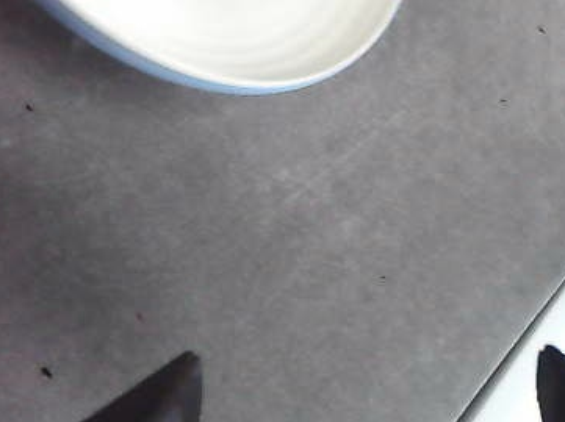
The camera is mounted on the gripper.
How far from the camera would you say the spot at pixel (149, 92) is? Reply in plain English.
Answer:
The camera sees the spot at pixel (149, 92) at a depth of 37.0cm.
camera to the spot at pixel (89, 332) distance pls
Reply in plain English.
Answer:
The spot at pixel (89, 332) is at a depth of 32.3cm.
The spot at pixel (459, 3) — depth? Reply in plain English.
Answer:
The spot at pixel (459, 3) appears at a camera distance of 47.9cm.
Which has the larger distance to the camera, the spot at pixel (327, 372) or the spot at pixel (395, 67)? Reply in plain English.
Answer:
Between the spot at pixel (327, 372) and the spot at pixel (395, 67), the one lying at greater depth is the spot at pixel (395, 67).
